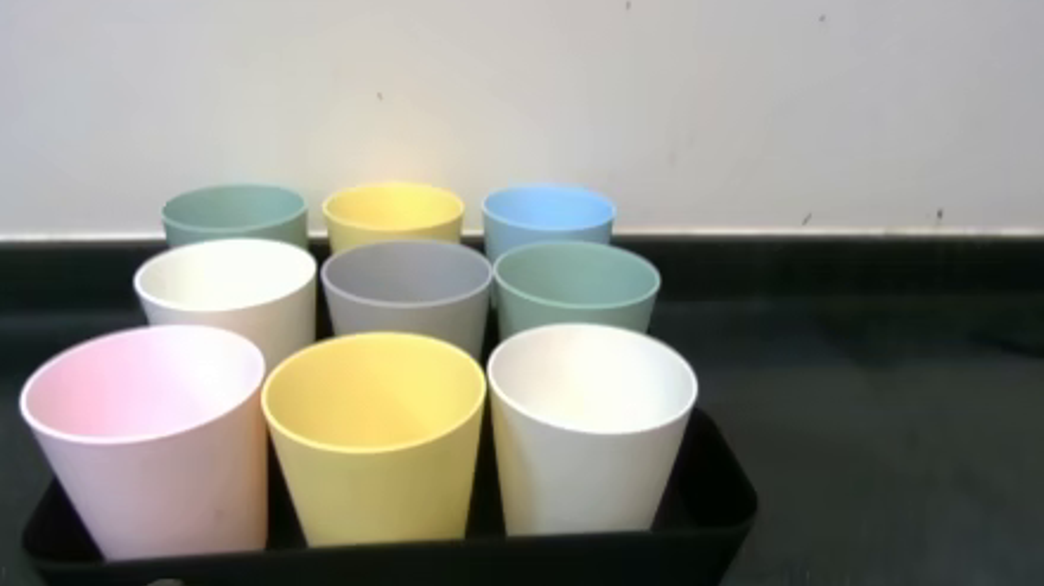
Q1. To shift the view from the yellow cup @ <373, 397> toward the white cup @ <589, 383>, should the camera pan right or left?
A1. right

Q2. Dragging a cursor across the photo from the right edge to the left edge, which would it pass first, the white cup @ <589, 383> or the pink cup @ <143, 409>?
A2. the white cup

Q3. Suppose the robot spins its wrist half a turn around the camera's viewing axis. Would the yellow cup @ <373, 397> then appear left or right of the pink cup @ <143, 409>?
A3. left

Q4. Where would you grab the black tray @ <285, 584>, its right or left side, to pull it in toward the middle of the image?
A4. right

